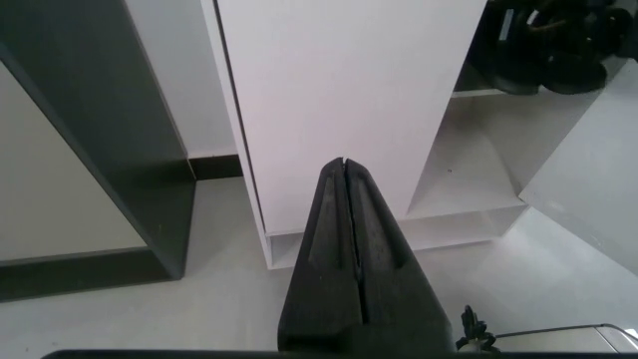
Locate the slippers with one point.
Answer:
(543, 50)

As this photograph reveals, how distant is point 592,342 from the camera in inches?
21.21

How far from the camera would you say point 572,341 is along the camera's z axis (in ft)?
1.773

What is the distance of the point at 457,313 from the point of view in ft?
1.945

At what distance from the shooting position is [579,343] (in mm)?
536
